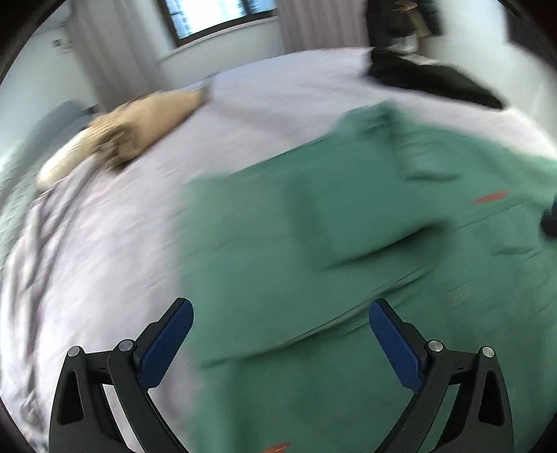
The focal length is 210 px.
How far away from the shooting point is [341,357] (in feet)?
0.46

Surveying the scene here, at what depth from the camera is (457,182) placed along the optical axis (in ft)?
0.64

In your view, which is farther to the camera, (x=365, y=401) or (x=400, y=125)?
(x=400, y=125)

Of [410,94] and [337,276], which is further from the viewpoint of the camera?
[410,94]

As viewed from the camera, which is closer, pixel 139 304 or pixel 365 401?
pixel 365 401

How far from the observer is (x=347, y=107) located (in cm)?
35.2

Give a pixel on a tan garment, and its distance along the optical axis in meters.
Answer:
(139, 122), 0.458 meters

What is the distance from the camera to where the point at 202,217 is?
241 millimetres

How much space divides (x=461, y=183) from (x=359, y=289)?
0.650 ft

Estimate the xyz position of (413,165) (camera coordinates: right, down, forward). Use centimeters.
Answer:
(17.2, -9.0, 22.6)

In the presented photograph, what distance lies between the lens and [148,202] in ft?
1.13

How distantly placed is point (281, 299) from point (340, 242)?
0.244 feet

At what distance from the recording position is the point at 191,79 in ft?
4.39

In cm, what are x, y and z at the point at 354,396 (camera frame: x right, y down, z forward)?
(5.5, 11.5, 11.8)

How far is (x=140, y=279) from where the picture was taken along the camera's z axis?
24.3 cm

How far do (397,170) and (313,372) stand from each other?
23.6 cm

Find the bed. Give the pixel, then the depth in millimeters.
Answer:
(104,244), 321 millimeters

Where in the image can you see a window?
(208, 17)

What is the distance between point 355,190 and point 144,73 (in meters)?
1.90

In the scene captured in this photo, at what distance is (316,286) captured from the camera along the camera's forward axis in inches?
6.83
